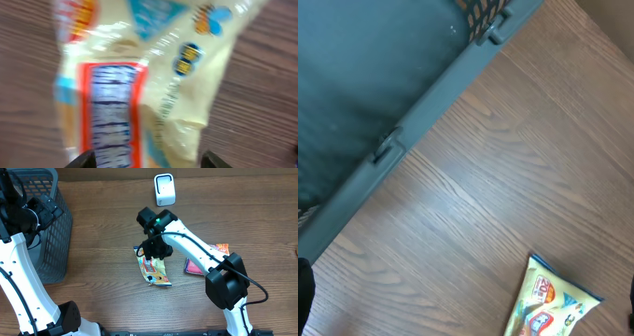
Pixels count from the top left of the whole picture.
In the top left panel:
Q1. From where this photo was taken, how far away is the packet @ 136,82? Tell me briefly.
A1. Around 131 mm.

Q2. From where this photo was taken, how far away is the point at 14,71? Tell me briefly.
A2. Around 185 mm.

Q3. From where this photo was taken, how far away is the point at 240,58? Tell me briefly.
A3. Around 147 mm.

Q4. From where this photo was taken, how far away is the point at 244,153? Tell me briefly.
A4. Around 186 mm.

